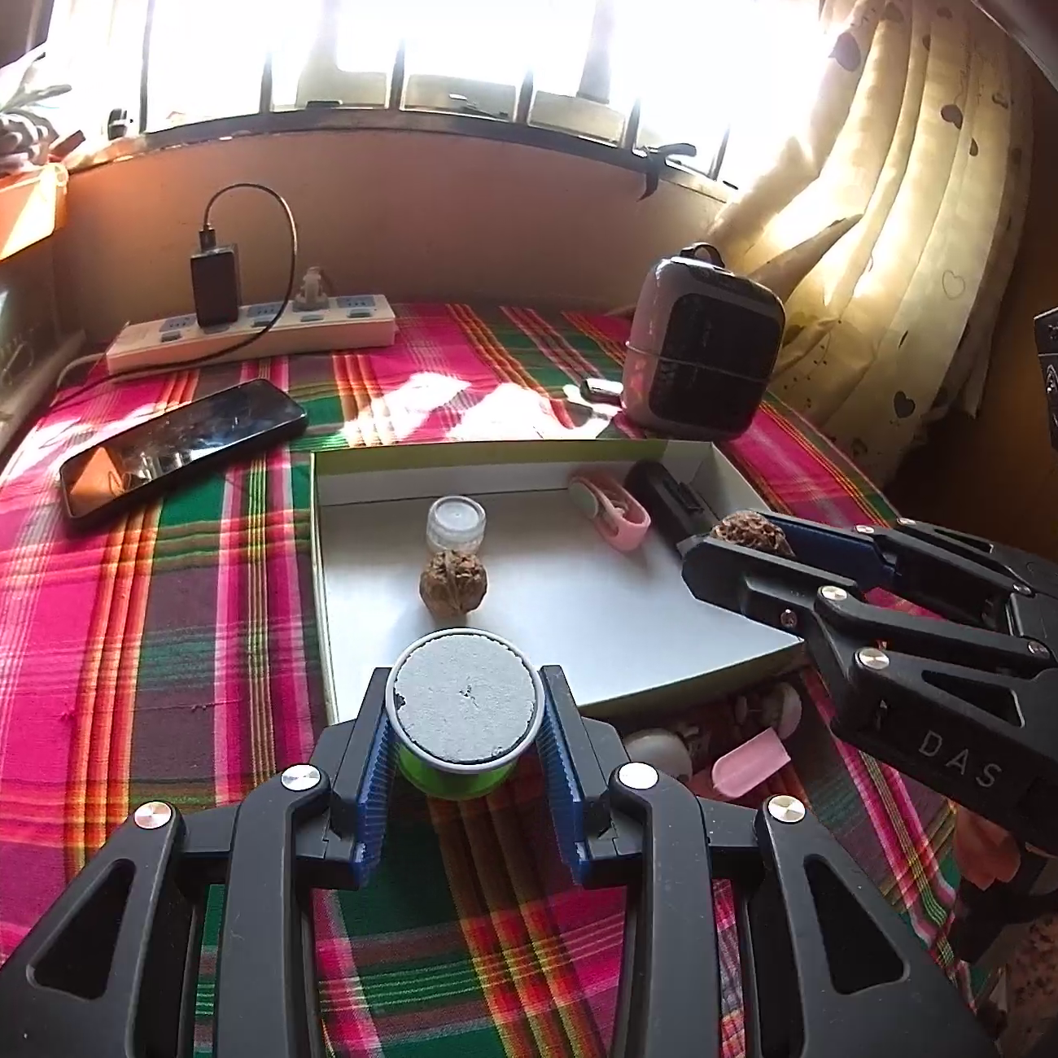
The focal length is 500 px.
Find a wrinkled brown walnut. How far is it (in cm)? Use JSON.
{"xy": [454, 582], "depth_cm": 19.9}
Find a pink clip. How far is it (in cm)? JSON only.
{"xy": [621, 519], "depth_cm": 24.8}
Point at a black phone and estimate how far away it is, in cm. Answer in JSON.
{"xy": [160, 453], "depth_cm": 25.4}
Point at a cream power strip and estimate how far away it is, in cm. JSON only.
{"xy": [359, 321], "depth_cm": 37.9}
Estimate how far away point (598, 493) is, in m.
0.259
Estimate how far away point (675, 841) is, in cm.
6.1
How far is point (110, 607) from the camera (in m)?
0.192
